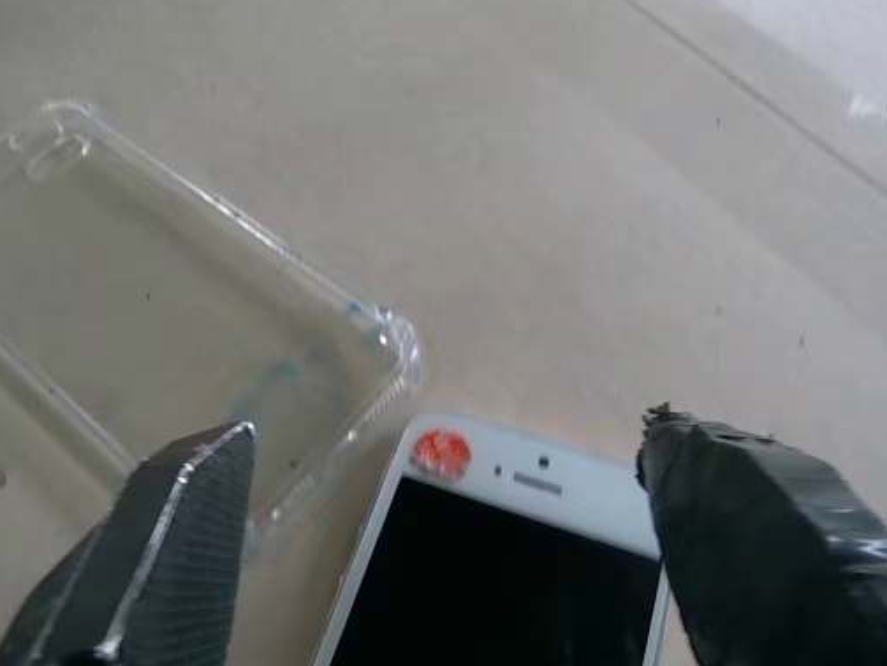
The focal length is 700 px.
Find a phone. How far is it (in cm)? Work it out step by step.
Location: (495, 652)
Edges: (333, 607), (657, 662)
Size in pixels = sqrt((657 - 333)**2 + (662 - 607)**2) = 329 px
True size ~ 5.9 cm
Depth = focal length * true size / size in pixels = 700 * 5.9 / 329 = 12.6 cm
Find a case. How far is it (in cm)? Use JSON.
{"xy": [145, 288], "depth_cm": 16.5}
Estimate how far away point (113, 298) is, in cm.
16.3
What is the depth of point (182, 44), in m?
0.204
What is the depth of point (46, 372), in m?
0.155
